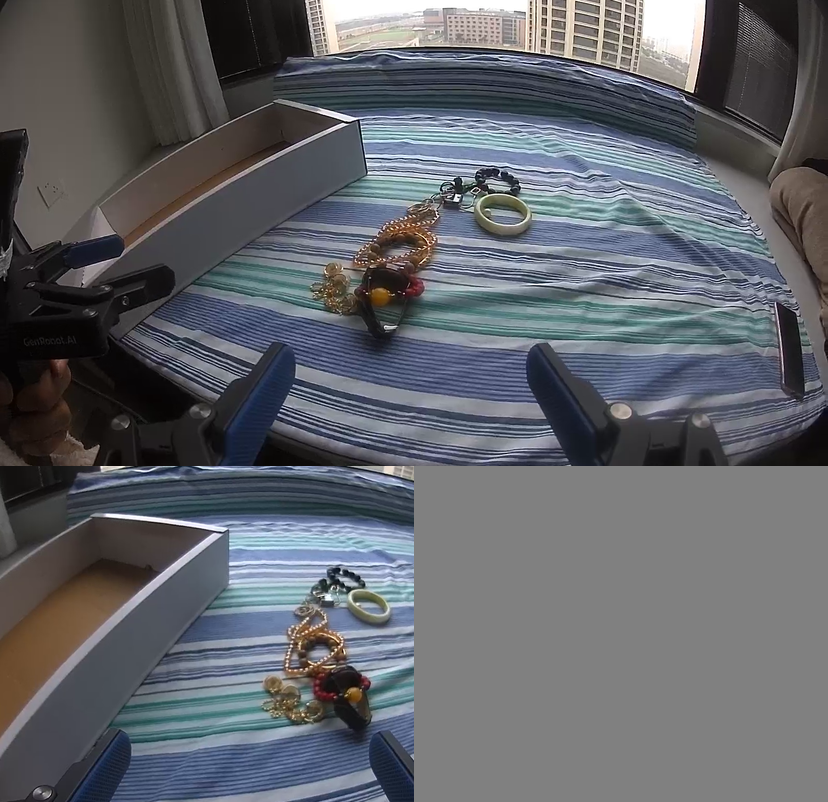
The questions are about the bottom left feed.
1. Note to self: check how much farther the long open box at pixel (159, 609) is from the camera than the surface at (192, 754). (in inches) Round it. Format: JSON
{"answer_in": 2}
2. In this picture, how far from the camera is the surface at (64, 659)? (in inches) Round it. Format: JSON
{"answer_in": 15}
3. Between the striped bed at pixel (413, 641) and the surface at (64, 659), how far is it? (in inches) Round it. Format: JSON
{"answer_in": 20}
4. Roughly how much farther back than the striped bed at pixel (413, 641) is the surface at (174, 481)? (in inches) Round it. Format: JSON
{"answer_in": 13}
5. Camera-wise, the surface at (174, 524) or the surface at (108, 666), which is closer? Format: JSON
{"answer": "surface at (108, 666)"}
6. How far back from the lens is the surface at (154, 669)? (in inches) Round it. Format: JSON
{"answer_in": 14}
7. Judging from the image, how far is the long open box at pixel (159, 609) from the surface at (192, 754)? (in inches) Round it. Format: JSON
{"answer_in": 6}
